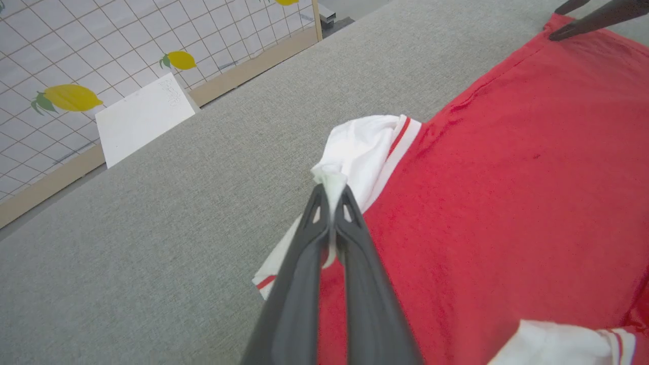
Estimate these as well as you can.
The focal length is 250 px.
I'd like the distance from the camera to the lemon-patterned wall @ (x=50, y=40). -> 462 mm
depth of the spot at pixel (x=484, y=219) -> 166 mm
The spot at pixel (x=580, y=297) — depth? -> 138 mm
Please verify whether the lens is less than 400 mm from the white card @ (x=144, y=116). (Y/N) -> N
